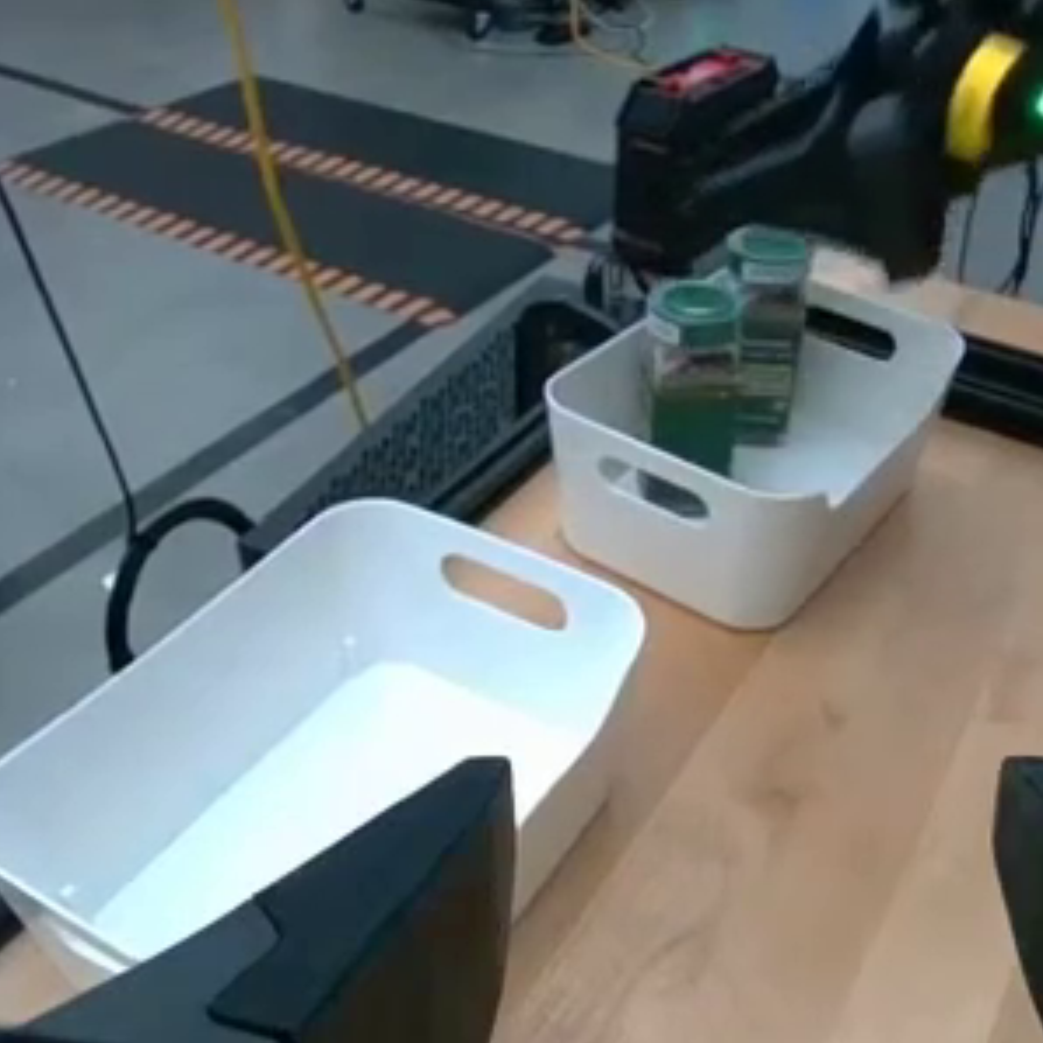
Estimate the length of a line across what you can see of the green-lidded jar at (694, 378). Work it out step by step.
True size ~ 4.4 cm
Opposite edges: (645, 378), (740, 378)
Size in pixels = 740 - 645 = 95 px
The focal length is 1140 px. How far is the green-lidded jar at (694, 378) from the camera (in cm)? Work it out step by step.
Depth = focal length * true size / size in pixels = 1140 * 4.4 / 95 = 52.8 cm
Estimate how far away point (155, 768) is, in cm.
38.9
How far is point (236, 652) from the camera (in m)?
0.409
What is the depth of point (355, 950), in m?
0.067
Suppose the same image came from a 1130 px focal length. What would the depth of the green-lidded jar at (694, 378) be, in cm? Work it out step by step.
Depth = focal length * true size / size in pixels = 1130 * 4.4 / 95 = 52.3 cm
